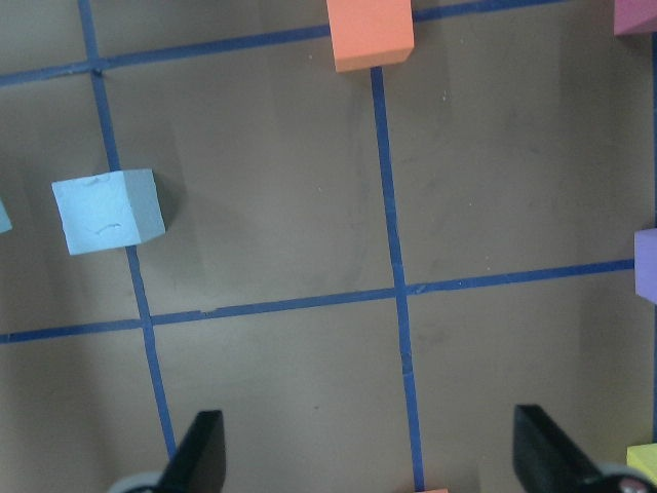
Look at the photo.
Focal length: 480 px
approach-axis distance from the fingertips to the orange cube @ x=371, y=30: 0.209 metres
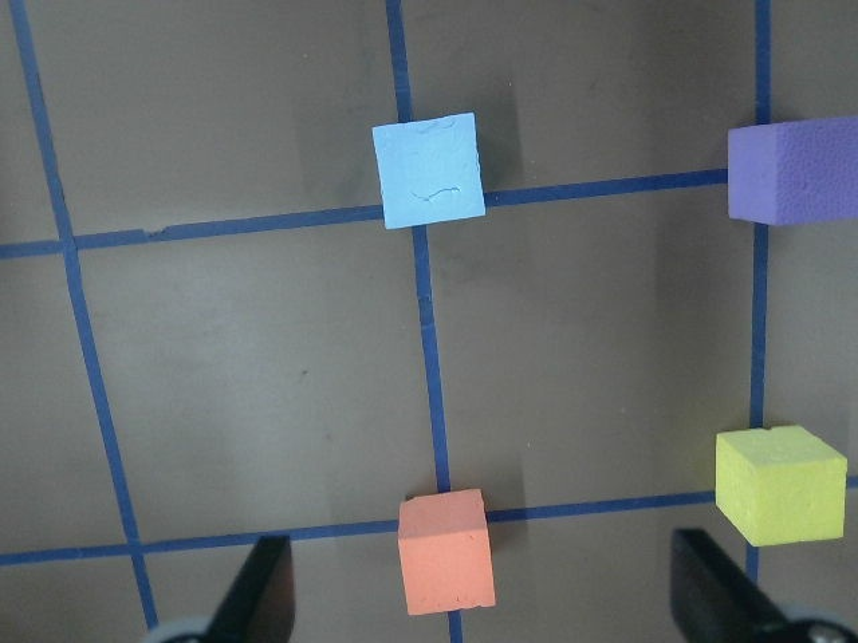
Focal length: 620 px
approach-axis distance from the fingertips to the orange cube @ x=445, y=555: 0.249 metres
